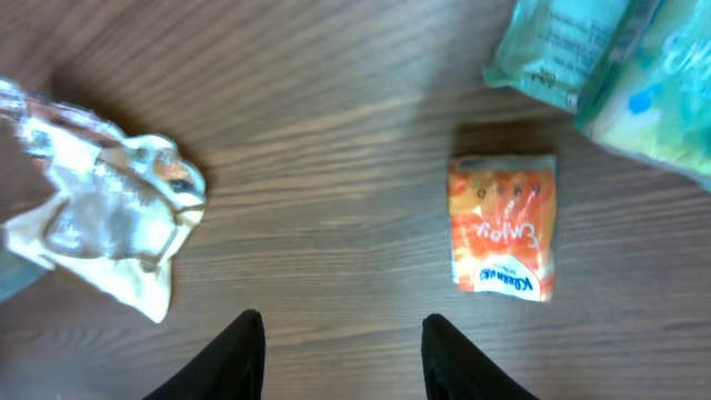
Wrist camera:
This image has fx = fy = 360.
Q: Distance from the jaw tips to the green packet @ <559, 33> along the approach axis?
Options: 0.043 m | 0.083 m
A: 0.083 m
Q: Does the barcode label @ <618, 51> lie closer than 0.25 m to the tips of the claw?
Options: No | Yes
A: Yes
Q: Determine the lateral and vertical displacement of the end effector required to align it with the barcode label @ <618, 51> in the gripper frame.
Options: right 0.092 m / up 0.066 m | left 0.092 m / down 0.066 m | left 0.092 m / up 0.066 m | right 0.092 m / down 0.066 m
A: right 0.092 m / up 0.066 m
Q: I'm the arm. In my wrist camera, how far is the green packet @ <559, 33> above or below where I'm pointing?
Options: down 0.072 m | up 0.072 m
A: up 0.072 m
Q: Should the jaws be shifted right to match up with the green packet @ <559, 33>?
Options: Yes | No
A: Yes
